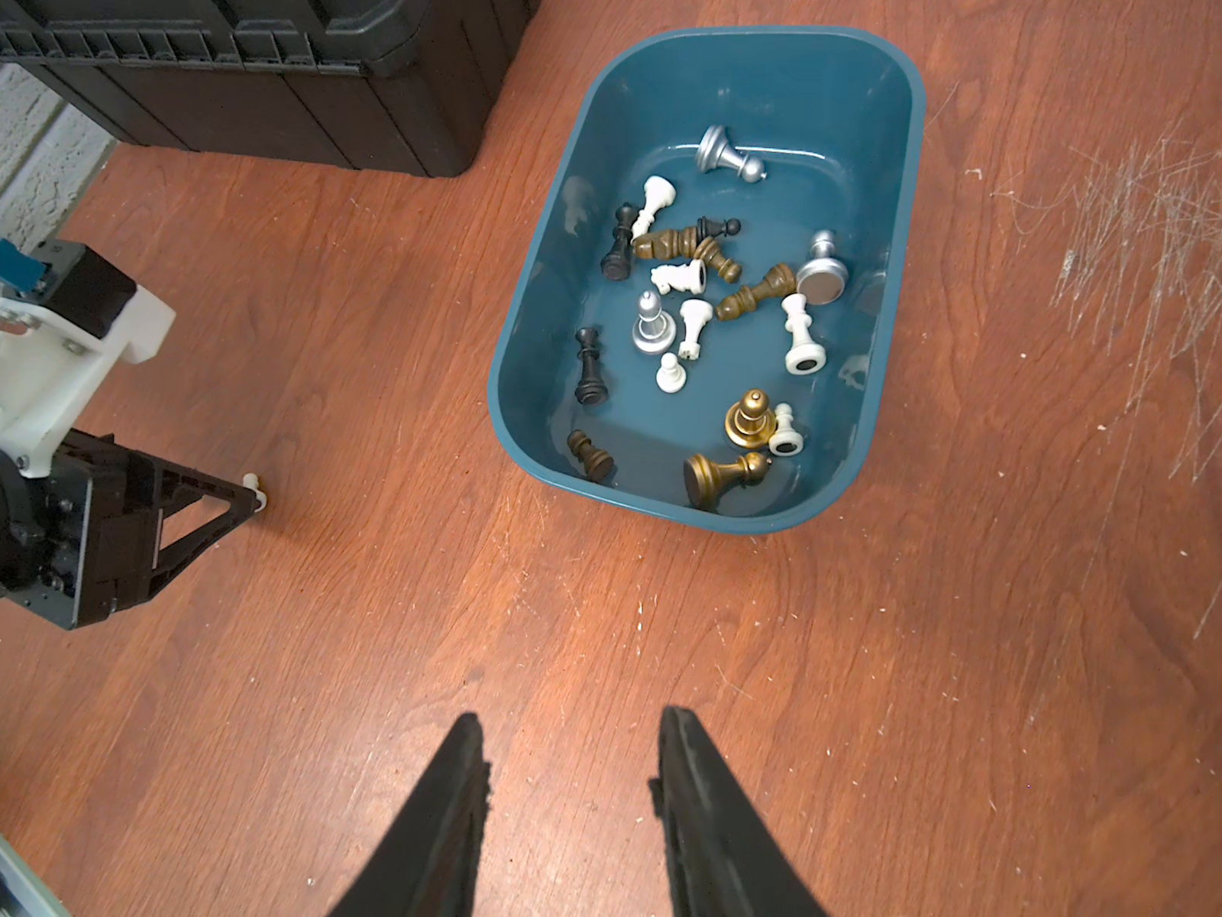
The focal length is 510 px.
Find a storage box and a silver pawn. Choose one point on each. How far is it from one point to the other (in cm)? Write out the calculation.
Storage box: pixel (814, 97), depth ≈ 28.3 cm
Silver pawn: pixel (657, 322), depth ≈ 28.2 cm
Gap across the image ≈ 14.5 cm
Depth gap = 28.3 − 28.2 = 0.1 cm
Distance = √(gap across the image² + depth gap²) = √(14.5² + 0.1²) = 14.5 cm
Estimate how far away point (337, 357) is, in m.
0.355
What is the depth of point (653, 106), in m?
0.308
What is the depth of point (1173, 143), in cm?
26.5
